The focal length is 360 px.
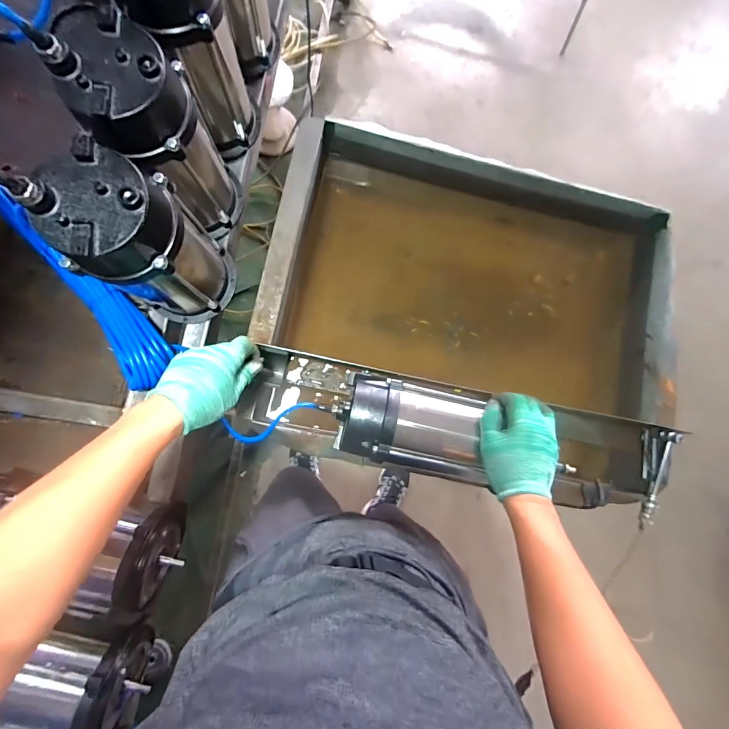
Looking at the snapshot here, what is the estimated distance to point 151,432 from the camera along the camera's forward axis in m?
0.37

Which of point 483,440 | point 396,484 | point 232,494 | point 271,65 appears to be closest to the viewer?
point 483,440

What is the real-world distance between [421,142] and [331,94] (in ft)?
3.29

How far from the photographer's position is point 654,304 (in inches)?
27.23

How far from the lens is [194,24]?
0.42 metres

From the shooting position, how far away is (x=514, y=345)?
2.737ft

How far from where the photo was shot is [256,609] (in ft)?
1.15

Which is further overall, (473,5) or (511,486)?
(473,5)

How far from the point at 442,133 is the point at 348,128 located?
1.15 meters

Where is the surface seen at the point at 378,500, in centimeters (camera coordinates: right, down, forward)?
(4.8, 47.0, 124.9)

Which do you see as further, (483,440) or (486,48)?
(486,48)

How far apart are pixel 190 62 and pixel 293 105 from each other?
1.10m

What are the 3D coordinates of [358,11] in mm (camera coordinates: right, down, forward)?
(-23, -1421, 1457)

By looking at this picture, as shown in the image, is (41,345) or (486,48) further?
(486,48)

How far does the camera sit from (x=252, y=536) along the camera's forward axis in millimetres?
537

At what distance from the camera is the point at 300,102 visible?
1379 mm

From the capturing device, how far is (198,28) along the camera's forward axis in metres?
0.42

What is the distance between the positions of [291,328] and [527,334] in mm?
538

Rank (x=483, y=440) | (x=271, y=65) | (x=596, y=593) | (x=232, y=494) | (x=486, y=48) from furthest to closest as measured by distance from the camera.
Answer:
(x=486, y=48) > (x=232, y=494) > (x=271, y=65) > (x=483, y=440) > (x=596, y=593)

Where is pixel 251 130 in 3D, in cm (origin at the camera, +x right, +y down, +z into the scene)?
(-19.2, -39.8, 61.4)

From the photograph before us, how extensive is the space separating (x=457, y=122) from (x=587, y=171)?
641 mm

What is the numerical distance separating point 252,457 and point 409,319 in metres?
0.79

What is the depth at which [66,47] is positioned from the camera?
34.5 cm
